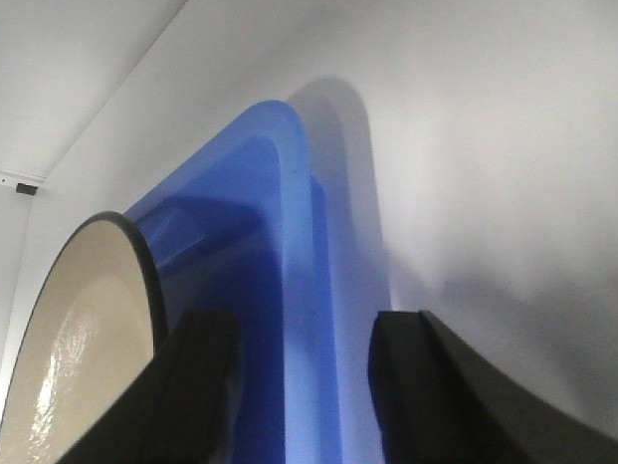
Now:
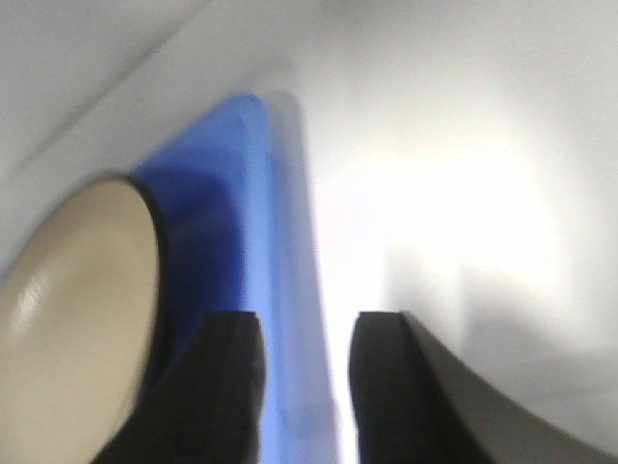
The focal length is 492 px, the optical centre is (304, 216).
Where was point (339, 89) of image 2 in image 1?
[420, 75]
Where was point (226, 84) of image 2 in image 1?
[267, 54]
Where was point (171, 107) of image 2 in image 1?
[207, 81]
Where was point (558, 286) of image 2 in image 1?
out of view
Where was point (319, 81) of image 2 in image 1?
[390, 59]
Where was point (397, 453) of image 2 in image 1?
on the gripper
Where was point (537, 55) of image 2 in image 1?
out of view
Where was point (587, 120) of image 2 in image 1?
out of view
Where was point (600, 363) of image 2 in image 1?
out of view
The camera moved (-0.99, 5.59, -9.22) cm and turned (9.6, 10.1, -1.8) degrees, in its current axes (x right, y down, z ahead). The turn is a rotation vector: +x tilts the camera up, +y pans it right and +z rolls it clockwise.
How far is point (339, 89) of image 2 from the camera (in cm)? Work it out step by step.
In image 1: (420, 75)
Lens distortion: small
With the camera's turn undone = (420, 75) rotated by (-9.6, -10.1, 1.8) degrees = (332, 166)
Disparity in y = 166 − 89 = 77 px
Pixels from centre = 166 − 216 = -50 px
Depth = (focal length × move down − pixels from centre × move ahead) ÷ disparity = (492 × 5.59 − (-50) × (-9.22)) ÷ 77 = (2750.28 − 461) ÷ 77 = 2289.28 ÷ 77 = 29.7 cm
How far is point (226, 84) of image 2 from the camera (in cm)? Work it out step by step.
In image 1: (267, 54)
Lens distortion: small
With the camera's turn undone = (267, 54) rotated by (-9.6, -10.1, 1.8) degrees = (185, 136)
Disparity in y = 136 − 84 = 52 px
Pixels from centre = 136 − 216 = -80 px
Depth = (focal length × move down − pixels from centre × move ahead) ÷ disparity = (492 × 5.59 − (-80) × (-9.22)) ÷ 52 = (2750.28 − 737.6) ÷ 52 = 2012.68 ÷ 52 = 38.7 cm
